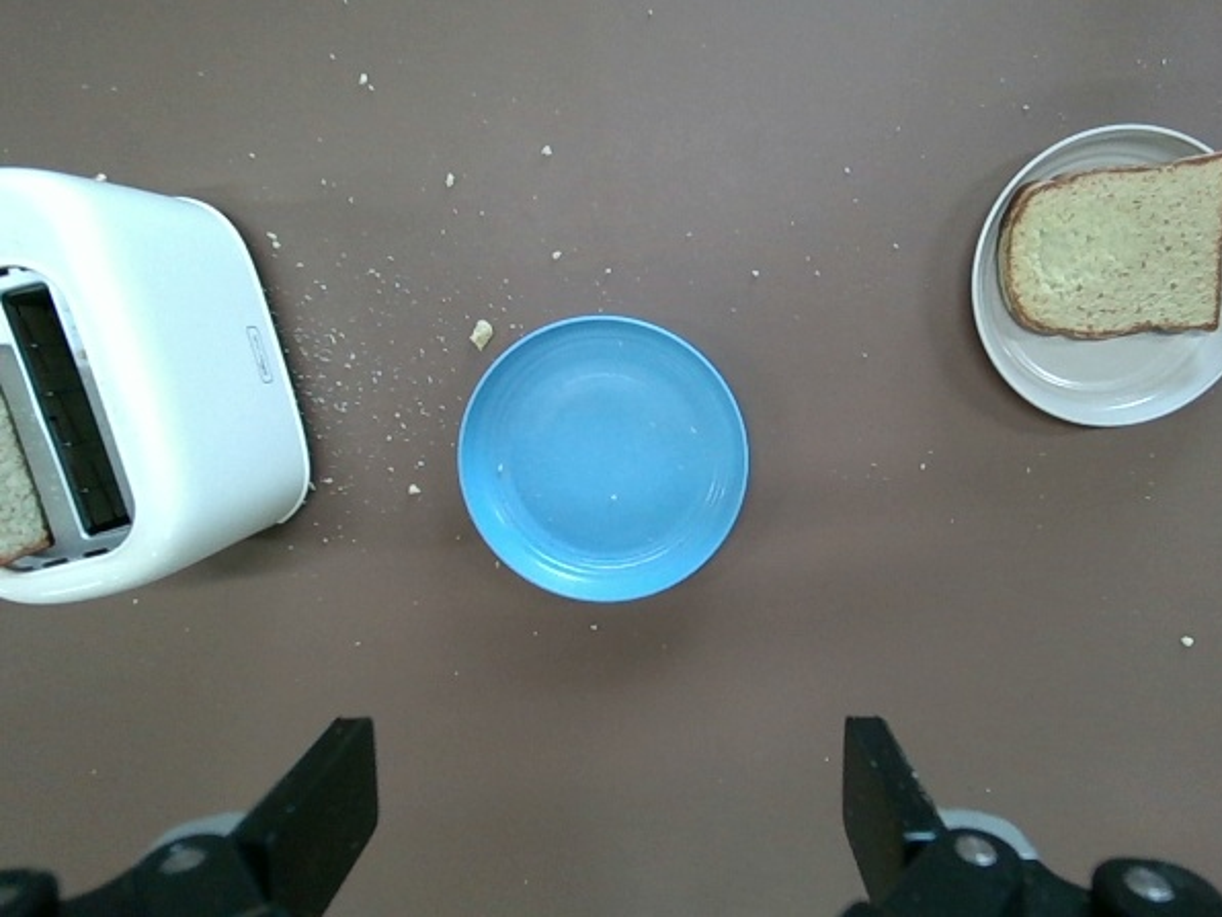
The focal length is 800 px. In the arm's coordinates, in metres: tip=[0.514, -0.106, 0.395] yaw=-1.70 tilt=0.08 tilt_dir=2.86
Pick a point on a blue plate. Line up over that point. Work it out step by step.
Blue plate: at (603, 435)
Going straight down, the gripper lands at: (655, 425)
Gap right in the picture ≈ -0.036 m
Gap up in the picture ≈ -0.007 m
Picture right, in the arm's axes = (cos(yaw), sin(yaw)) = (cos(-1.70), sin(-1.70)) = (-0.129, -0.992)
Picture up, in the arm's axes = (-sin(yaw), cos(yaw)) = (0.992, -0.129)
Move = gap right × picture right + gap up × picture up = -0.036 × (-0.129, -0.992) + (-0.007) × (0.992, -0.129) = (-0.002, 0.037) m
Goal = tip + move = (0.514, -0.106) + (-0.002, 0.037) = (0.512, -0.069) m
Length of the move = √((-0.002)² + 0.037²) = 0.037 m
Lined up already (within 0.02 m)? 0.037 ≥ 0.02, so no
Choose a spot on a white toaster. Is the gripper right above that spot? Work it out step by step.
White toaster: at (144, 372)
Going straight down, the gripper lands at: (655, 425)
Gap right in the picture ≈ -0.261 m
Gap up in the picture ≈ 0.057 m
Picture right, in the arm's axes = (cos(yaw), sin(yaw)) = (cos(-1.70), sin(-1.70)) = (-0.129, -0.992)
Picture up, in the arm's axes = (-sin(yaw), cos(yaw)) = (0.992, -0.129)
Move = gap right × picture right + gap up × picture up = -0.261 × (-0.129, -0.992) + 0.057 × (0.992, -0.129) = (0.090, 0.252) m
Goal = tip + move = (0.514, -0.106) + (0.090, 0.252) = (0.604, 0.146) m
Length of the move = √(0.090² + 0.252²) = 0.268 m
Lined up (within 0.02 m)? 0.268 ≥ 0.02, so no
